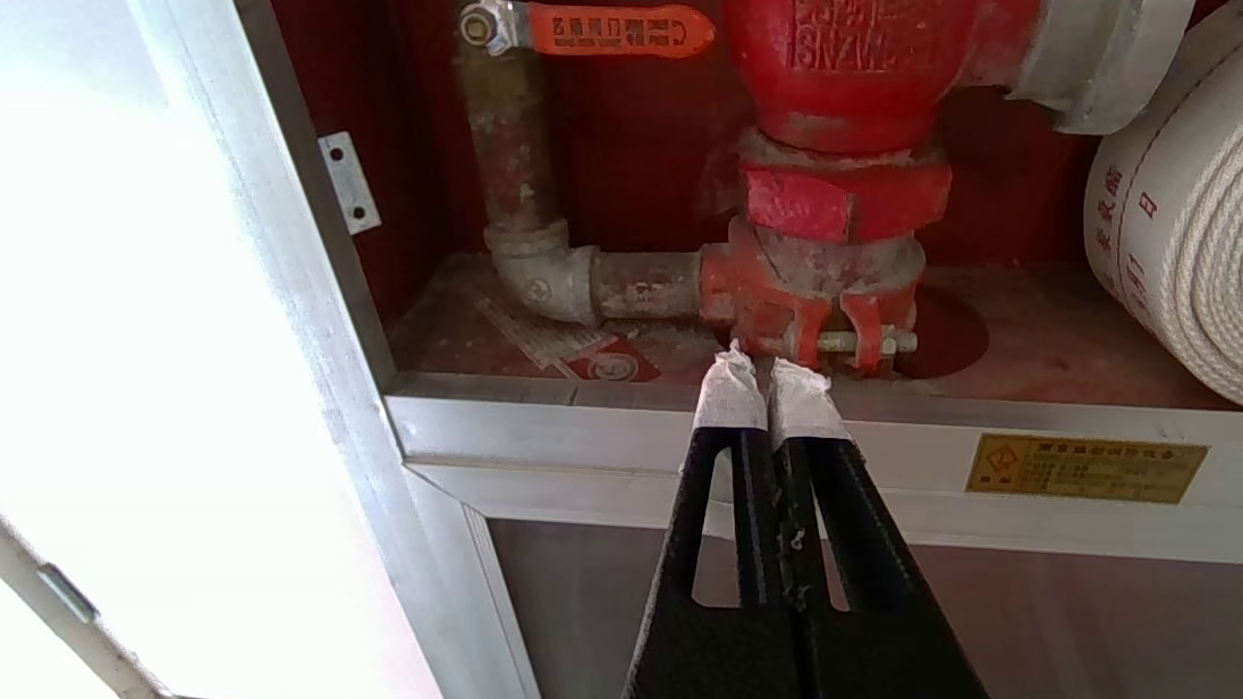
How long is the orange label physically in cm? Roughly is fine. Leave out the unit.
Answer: 9
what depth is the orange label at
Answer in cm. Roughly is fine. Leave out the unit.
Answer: 31
